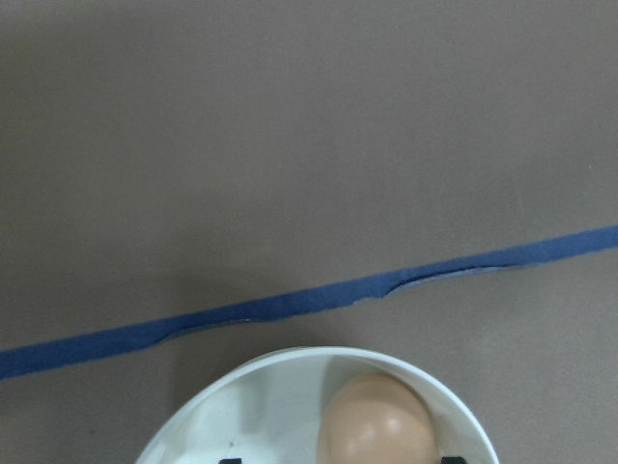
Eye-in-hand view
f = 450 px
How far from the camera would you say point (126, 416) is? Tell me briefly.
About 16.9 cm.
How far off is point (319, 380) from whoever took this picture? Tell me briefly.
It's roughly 17.0 cm from the lens.
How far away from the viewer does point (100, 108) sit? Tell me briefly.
Point (100, 108) sits about 16.8 cm away.
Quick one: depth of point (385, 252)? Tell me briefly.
It's roughly 18.3 cm from the lens.
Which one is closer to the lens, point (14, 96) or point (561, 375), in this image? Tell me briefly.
Going with point (14, 96).
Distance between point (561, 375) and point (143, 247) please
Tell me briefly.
~18.2 cm
